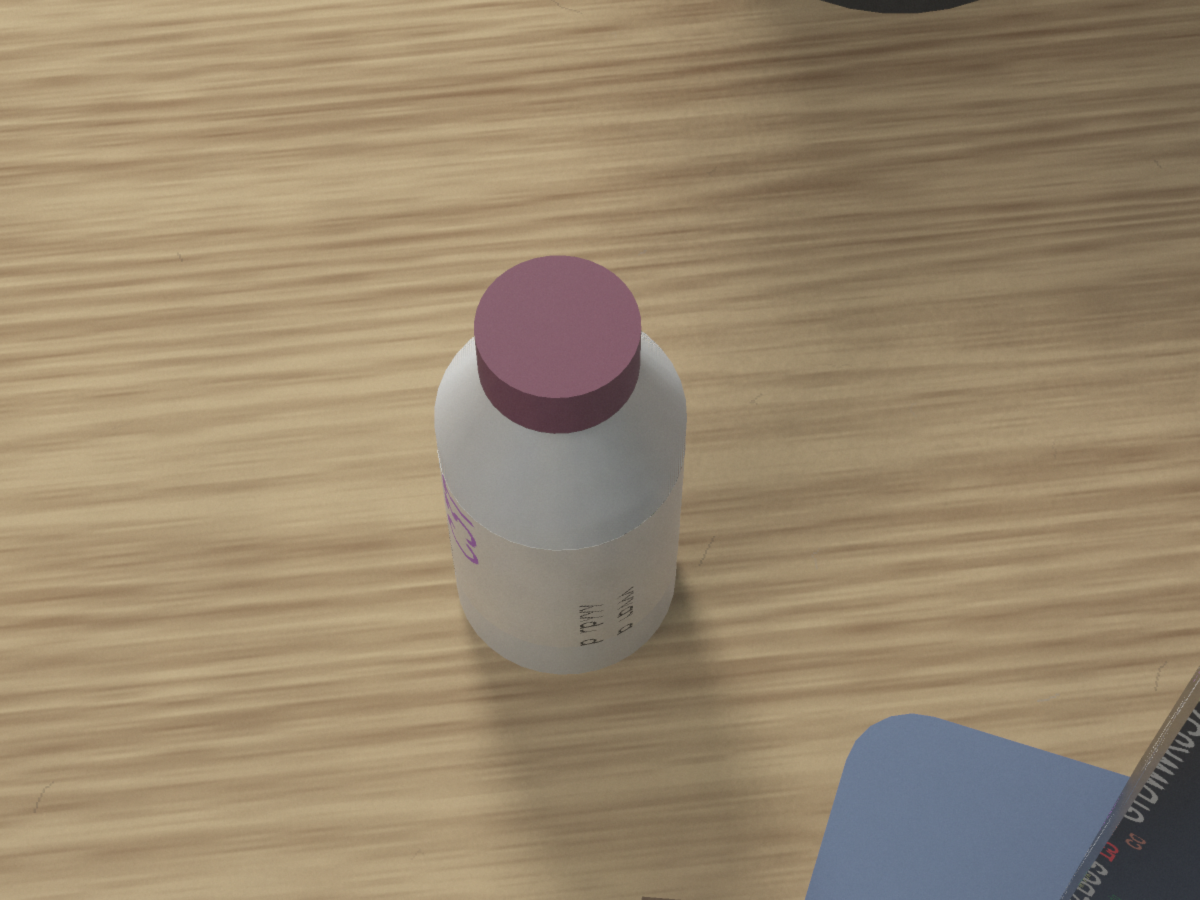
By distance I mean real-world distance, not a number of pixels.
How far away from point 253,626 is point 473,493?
3.52 inches

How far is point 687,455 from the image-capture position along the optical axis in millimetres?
490

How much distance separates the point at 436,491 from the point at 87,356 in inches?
3.55

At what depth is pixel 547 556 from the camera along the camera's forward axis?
1.356ft

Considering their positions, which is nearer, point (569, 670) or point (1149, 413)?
point (569, 670)

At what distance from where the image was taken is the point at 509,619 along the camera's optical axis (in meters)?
0.45

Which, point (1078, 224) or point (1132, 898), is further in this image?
point (1078, 224)

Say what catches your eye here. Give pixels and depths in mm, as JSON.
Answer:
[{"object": "bottle", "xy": [562, 468], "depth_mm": 395}]

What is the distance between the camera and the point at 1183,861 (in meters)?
0.31

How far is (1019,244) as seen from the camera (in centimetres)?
51.8

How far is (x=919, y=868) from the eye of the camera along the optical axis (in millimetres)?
444

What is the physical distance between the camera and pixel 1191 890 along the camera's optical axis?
0.32 meters

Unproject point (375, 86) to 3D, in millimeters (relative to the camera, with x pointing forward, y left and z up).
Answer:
(541, 56, 91)

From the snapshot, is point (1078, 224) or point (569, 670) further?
point (1078, 224)

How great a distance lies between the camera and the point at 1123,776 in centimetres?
45.3

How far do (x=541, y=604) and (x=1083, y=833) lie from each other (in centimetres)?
12.3

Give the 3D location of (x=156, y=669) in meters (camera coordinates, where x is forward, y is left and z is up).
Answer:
(0.465, 0.096, -0.047)

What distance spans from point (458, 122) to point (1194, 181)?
181mm
